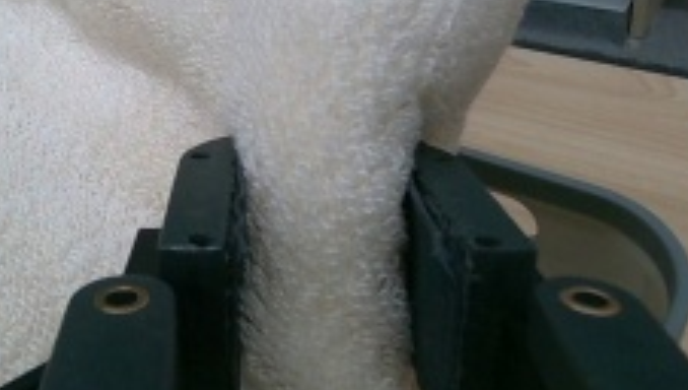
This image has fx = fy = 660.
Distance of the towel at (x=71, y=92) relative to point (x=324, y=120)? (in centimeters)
6.0 centimeters.
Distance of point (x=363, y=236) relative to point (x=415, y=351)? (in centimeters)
1.7 centimeters.
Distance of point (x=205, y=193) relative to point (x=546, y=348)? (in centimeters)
4.3 centimeters.
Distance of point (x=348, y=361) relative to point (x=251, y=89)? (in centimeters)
4.1 centimeters.
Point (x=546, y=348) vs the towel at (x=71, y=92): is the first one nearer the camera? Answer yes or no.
Yes.
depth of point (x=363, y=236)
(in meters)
0.089 meters.
